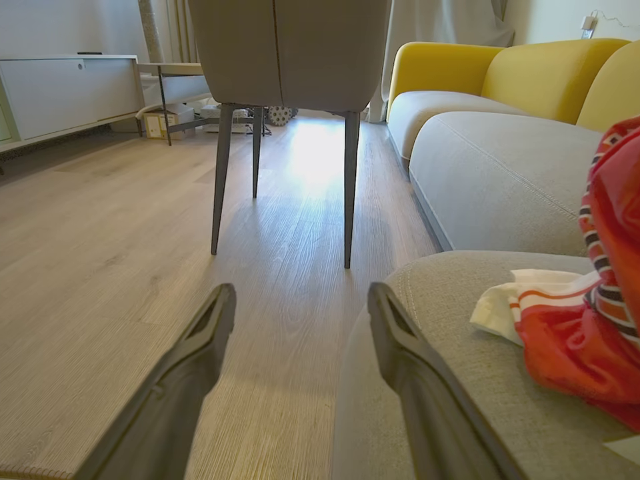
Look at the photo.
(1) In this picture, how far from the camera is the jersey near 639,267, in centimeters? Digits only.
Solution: 14.1
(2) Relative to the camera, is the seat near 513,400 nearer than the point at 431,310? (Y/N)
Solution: Y
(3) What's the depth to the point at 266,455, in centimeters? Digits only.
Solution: 45.4
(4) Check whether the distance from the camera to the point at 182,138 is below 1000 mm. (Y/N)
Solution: N
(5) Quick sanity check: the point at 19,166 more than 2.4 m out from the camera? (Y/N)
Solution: N
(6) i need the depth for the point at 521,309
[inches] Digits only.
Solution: 7.6
